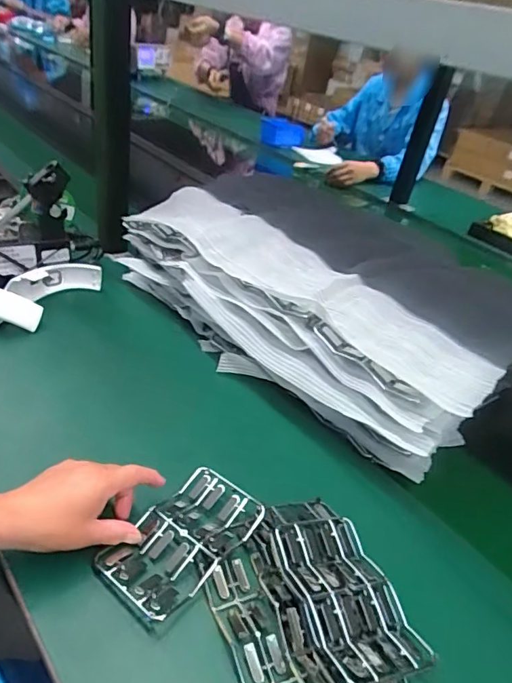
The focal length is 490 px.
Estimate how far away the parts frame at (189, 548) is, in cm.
48.5
